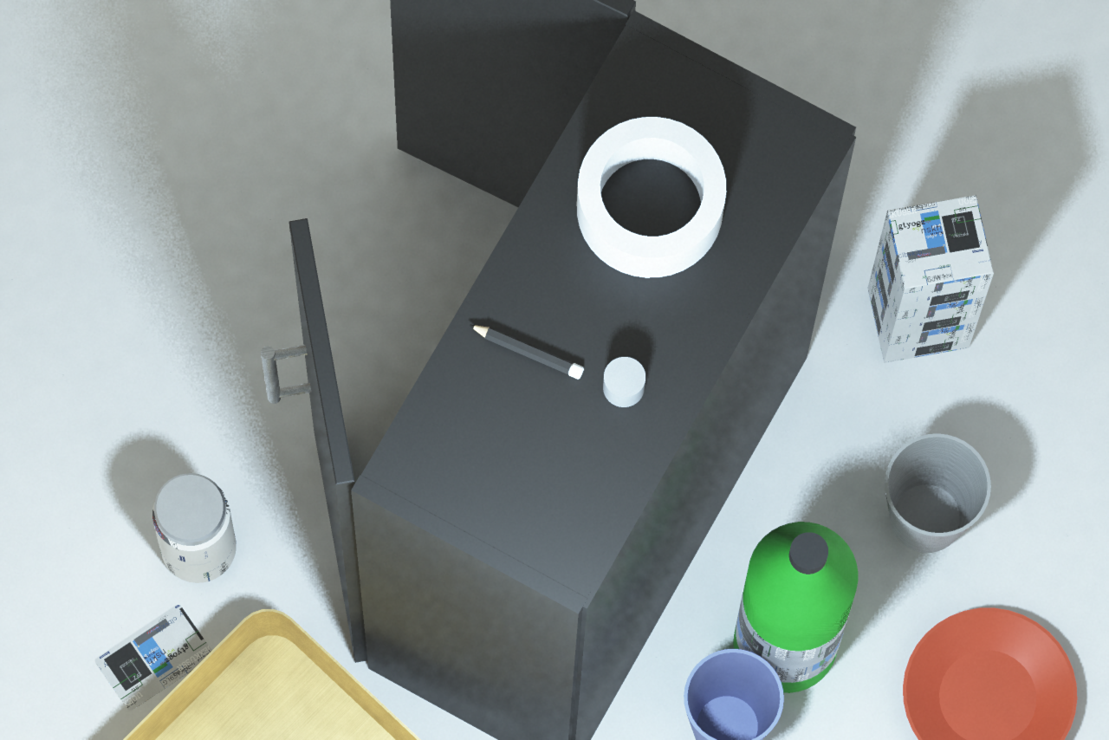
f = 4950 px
* **the cup at pixel (x=733, y=697) → the spot at pixel (x=959, y=632) length (meters):** 0.2
* **distance from camera to the bottle at pixel (x=797, y=601) (meters):** 3.9
* **est. distance the bottle at pixel (x=797, y=601) to the spot at pixel (x=775, y=264) (meters):** 0.4
* **sensor-to-cup at pixel (x=733, y=697) distance (meters):** 4.1
* **larger camera distance the spot at pixel (x=652, y=6) or the spot at pixel (x=775, y=264):** spot at pixel (x=652, y=6)
